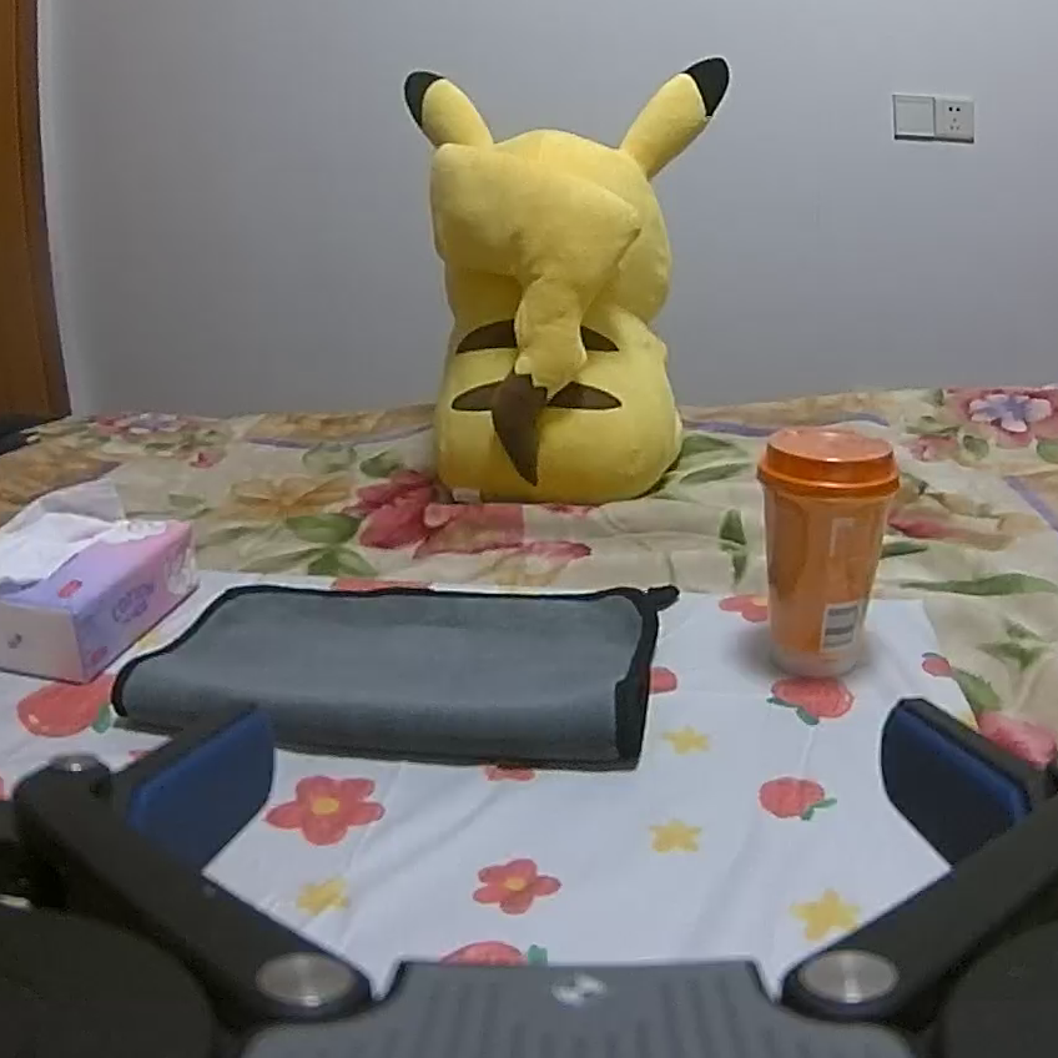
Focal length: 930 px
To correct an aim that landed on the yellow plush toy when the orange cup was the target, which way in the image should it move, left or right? Right
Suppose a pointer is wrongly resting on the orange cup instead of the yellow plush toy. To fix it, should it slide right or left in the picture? Left
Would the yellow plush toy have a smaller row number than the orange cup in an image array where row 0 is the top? Yes
